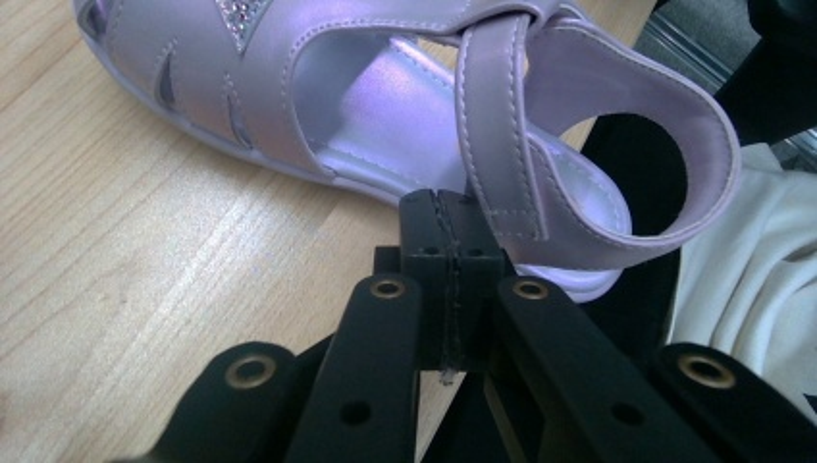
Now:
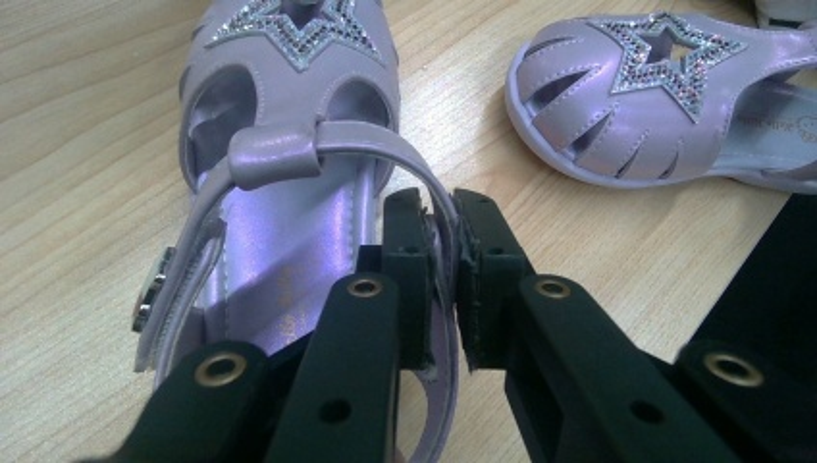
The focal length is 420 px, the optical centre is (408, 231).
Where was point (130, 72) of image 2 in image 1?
out of view
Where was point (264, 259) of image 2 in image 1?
out of view
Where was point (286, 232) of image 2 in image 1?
out of view
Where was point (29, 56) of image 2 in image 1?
out of view
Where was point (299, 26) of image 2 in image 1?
out of view
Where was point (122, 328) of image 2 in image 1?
out of view
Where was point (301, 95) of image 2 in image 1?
out of view
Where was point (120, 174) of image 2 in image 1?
out of view
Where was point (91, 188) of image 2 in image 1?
out of view
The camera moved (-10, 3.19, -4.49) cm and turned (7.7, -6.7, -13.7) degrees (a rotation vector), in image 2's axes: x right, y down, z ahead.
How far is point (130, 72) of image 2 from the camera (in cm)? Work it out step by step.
In image 1: out of view, so can't triangulate
Depth ≈ 15.0 cm
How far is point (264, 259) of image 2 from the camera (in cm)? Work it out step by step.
In image 1: out of view, so can't triangulate
Depth ≈ 10.8 cm
